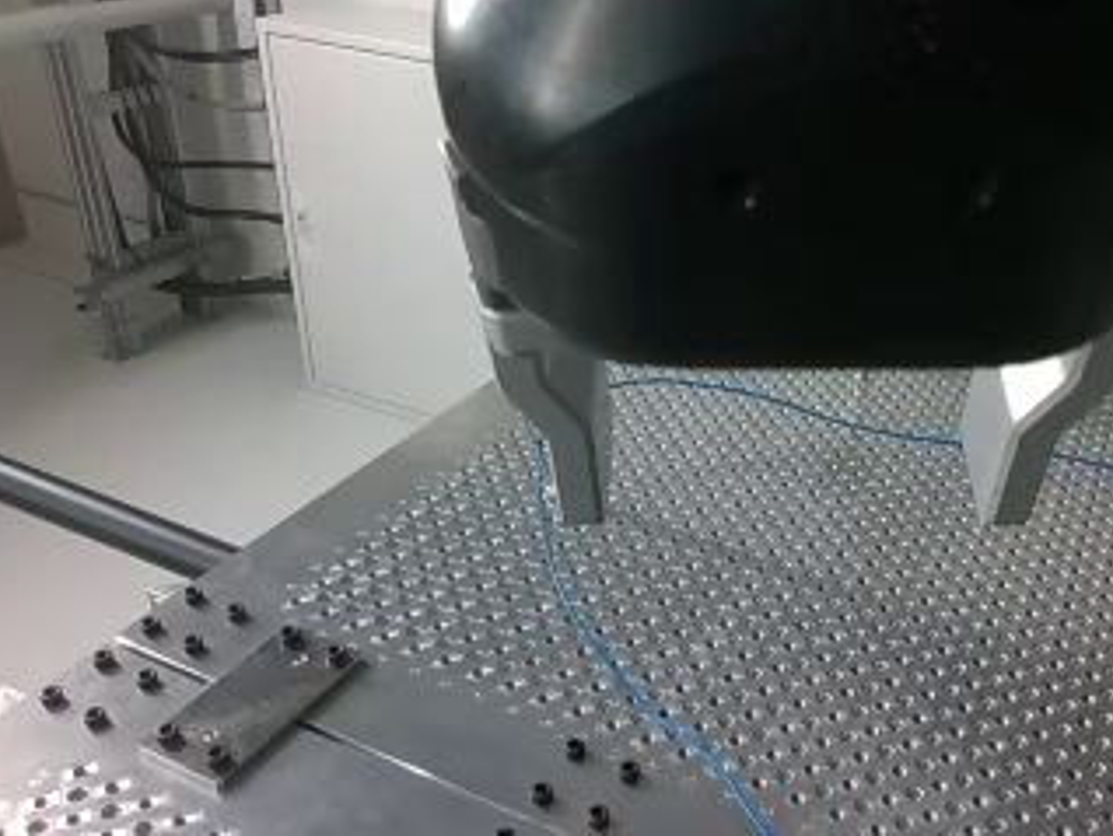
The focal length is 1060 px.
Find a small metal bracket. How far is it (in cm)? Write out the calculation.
Pixel: (246, 708)
Opposite edges: (174, 771), (333, 645)
Apparent size = √((333 - 174)² + (771 - 645)²) = 203 px
Actual size ≈ 9.7 cm
Distance = focal length · actual size / apparent size = 1060 · 9.7 / 203 = 50.7 cm
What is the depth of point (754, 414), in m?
0.836
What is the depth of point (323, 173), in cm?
187.9
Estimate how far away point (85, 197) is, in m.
2.034
